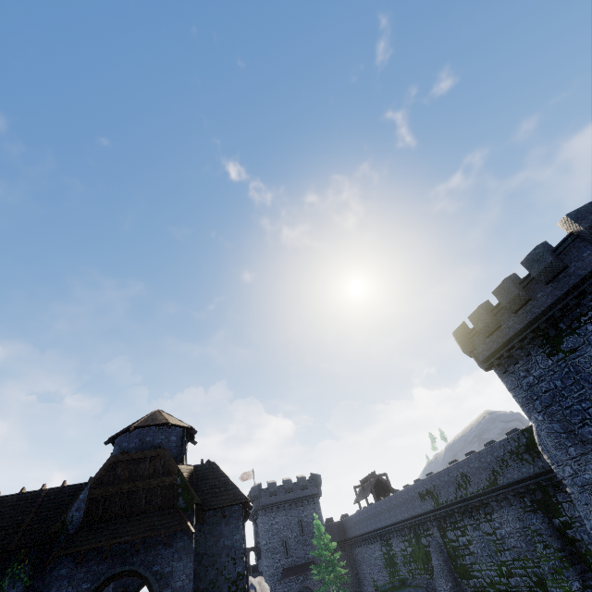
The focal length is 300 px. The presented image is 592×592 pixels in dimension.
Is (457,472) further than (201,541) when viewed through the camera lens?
Yes

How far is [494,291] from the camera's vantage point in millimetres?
19031

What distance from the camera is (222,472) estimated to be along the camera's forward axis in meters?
21.3

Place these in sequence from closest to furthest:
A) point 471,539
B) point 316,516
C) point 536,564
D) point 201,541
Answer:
1. point 201,541
2. point 536,564
3. point 471,539
4. point 316,516

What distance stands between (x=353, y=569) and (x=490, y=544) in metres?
31.6

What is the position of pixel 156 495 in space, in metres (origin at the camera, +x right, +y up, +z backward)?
(-7.76, -11.11, -16.50)

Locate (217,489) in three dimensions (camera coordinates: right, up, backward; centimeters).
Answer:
(-524, -1299, -1984)

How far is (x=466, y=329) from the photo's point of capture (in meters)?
21.9

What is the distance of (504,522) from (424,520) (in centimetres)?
1044

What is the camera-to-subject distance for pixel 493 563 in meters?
23.6

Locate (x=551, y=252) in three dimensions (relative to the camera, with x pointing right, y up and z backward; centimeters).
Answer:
(1400, 235, -1620)

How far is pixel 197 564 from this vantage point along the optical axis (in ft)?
55.9

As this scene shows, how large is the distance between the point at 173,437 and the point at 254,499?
108 ft

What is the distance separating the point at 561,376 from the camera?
16.3 m

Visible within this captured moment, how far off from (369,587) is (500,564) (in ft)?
92.1

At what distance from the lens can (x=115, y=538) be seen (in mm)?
14438

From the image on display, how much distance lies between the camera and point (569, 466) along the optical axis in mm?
15516

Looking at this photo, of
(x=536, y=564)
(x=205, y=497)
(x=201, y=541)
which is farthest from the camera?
(x=536, y=564)

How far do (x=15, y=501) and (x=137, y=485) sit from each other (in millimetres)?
8749

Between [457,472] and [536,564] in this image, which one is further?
[457,472]

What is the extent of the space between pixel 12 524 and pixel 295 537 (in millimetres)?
39641

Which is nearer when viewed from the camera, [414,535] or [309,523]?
[414,535]

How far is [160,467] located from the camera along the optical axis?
1742cm
